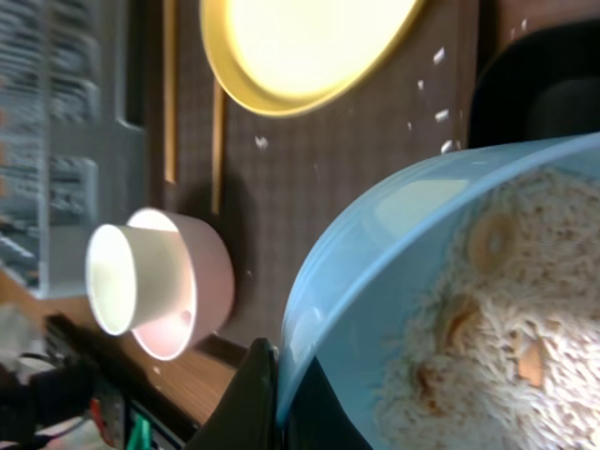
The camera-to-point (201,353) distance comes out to 34.4 centimetres.
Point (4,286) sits 86.5 centimetres from the camera.
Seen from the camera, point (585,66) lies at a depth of 16.5 centimetres.
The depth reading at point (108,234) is 27.9 centimetres.
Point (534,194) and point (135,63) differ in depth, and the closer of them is point (534,194).
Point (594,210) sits 10.9 centimetres from the camera.
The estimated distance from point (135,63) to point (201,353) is 27.6 centimetres.
